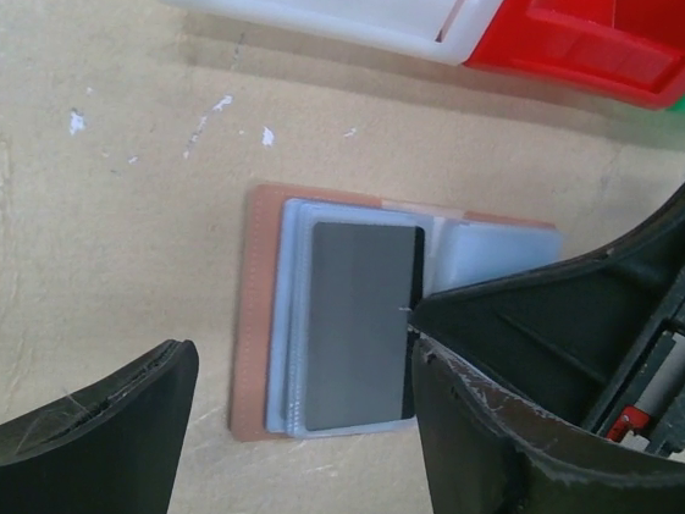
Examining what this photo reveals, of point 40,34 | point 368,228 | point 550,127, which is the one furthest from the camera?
point 550,127

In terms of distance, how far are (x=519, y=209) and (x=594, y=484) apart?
0.227 m

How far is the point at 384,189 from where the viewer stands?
0.236m

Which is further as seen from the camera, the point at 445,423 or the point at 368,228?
the point at 368,228

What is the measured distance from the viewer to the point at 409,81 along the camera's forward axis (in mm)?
238

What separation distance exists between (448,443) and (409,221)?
0.136 meters

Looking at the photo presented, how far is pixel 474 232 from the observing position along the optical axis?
0.813 feet

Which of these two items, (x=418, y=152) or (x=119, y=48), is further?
(x=418, y=152)

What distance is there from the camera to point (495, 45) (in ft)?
0.686

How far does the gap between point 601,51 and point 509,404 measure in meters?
0.195

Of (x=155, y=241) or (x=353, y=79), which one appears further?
(x=353, y=79)

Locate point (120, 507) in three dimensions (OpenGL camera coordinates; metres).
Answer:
(-0.041, -0.046, -0.094)

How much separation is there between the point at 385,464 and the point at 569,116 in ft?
0.652

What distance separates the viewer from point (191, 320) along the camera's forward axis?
8.08 inches

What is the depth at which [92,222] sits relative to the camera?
190 mm

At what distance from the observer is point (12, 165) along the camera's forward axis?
0.179 m

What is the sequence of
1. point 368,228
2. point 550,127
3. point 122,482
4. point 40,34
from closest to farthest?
point 122,482 → point 40,34 → point 368,228 → point 550,127

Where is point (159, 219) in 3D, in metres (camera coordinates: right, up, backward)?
(-0.070, 0.014, -0.199)

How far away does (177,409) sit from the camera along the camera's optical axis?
0.131 m

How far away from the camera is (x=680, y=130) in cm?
30.9

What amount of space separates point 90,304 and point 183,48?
4.06 inches

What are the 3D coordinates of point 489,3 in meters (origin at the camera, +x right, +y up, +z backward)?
(0.054, 0.093, -0.194)

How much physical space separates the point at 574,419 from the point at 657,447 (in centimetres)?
2.6
